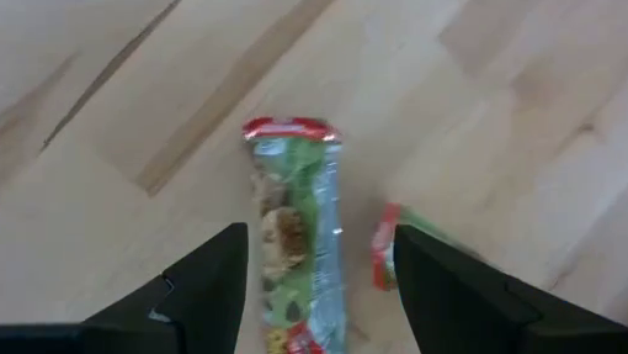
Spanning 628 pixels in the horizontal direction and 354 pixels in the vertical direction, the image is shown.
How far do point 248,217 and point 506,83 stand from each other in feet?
0.448

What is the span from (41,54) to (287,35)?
95 millimetres

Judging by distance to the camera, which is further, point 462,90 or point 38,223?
point 462,90

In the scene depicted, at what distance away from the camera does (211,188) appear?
16.5cm

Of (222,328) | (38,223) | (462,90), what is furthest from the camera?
(462,90)

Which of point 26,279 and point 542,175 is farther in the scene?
point 542,175

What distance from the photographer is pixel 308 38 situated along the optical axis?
0.166 meters

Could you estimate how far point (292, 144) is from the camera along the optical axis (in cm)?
15.2

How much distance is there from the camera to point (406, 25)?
177 millimetres

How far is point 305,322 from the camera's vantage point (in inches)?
6.48

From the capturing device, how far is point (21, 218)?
14.7cm

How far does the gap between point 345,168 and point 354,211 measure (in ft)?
0.067

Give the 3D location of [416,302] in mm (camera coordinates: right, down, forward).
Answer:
(23, 28, 92)

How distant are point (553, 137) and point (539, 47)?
0.146 feet

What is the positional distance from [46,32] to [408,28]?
0.480 ft

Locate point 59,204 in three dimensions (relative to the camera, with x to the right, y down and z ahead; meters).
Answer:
(-0.100, 0.011, 0.150)

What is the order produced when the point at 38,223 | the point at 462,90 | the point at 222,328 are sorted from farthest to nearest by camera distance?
1. the point at 462,90
2. the point at 38,223
3. the point at 222,328

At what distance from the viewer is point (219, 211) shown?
6.58 inches

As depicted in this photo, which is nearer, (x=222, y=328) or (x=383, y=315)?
(x=222, y=328)

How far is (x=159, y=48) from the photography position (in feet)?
0.496

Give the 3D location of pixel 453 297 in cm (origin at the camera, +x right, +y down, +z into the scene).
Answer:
(2.6, 2.3, 7.7)

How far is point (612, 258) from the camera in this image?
228 mm

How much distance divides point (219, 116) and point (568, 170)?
176 millimetres
